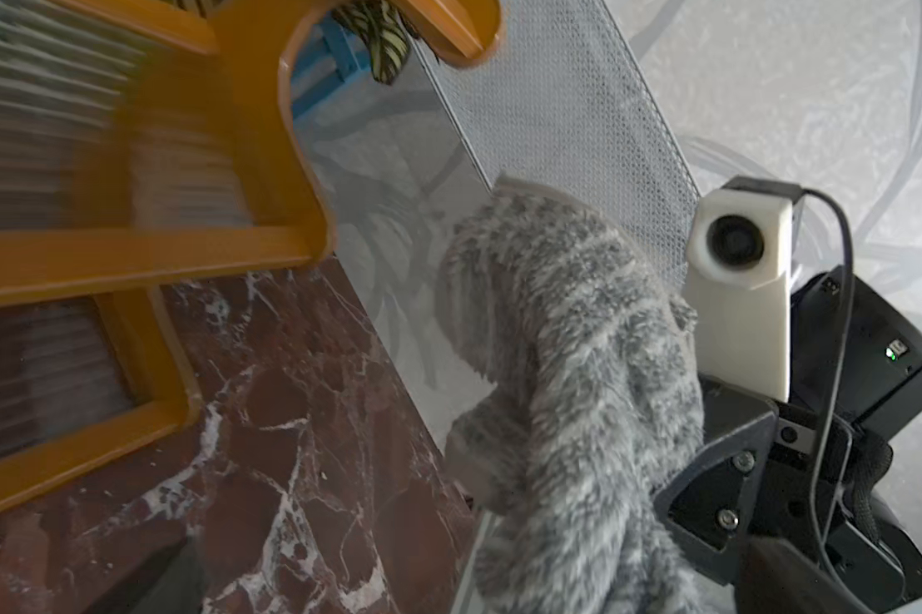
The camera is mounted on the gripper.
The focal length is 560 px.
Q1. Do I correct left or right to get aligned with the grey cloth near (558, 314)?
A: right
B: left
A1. A: right

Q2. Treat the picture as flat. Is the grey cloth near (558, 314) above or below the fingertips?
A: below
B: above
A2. B: above

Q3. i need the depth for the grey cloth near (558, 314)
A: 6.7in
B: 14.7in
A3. A: 6.7in

